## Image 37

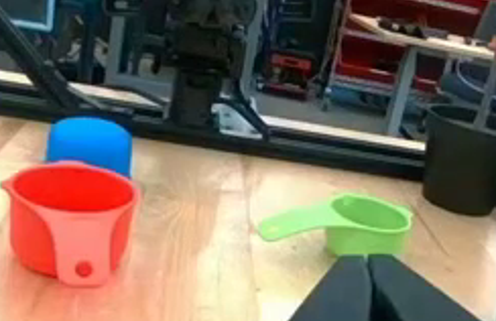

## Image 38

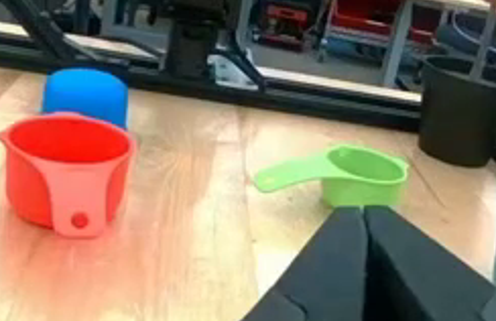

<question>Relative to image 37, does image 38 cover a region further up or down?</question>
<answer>Down</answer>
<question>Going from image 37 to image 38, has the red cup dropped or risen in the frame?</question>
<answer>Risen</answer>
